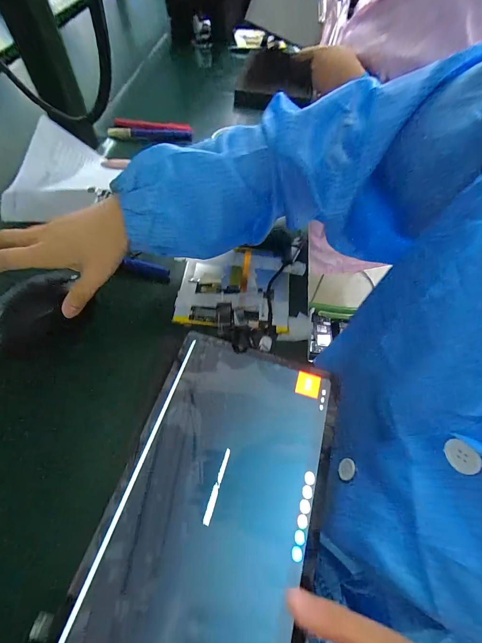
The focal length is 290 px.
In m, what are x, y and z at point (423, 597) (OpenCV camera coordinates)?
(0.109, 0.165, 0.156)

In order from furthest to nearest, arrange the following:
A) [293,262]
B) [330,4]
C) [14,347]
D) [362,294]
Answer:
[362,294] → [330,4] → [293,262] → [14,347]

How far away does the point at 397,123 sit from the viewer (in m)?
0.238

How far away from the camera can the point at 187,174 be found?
25.9cm

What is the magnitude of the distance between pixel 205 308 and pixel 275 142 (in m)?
0.170

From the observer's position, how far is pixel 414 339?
22.7 cm

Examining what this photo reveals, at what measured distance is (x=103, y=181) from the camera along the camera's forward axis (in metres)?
0.472

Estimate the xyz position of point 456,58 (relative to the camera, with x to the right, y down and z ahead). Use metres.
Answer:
(0.153, -0.184, 0.223)

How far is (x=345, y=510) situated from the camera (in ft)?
0.792

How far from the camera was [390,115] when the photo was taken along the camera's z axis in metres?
0.242

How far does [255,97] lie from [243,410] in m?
0.620

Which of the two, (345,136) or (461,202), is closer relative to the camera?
(461,202)

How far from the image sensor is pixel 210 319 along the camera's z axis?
0.325 m

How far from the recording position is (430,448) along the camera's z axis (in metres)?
0.187

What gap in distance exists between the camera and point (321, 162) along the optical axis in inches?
10.64

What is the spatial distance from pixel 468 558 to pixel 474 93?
0.951 ft

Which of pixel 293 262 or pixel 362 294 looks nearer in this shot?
pixel 293 262

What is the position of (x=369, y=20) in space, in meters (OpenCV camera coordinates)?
(0.257, -0.594, 0.637)

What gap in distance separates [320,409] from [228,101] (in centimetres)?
73.0

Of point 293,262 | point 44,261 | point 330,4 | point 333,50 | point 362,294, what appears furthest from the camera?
point 362,294

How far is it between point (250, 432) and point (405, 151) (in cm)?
25.7

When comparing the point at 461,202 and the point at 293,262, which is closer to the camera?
the point at 461,202

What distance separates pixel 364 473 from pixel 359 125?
0.301 m
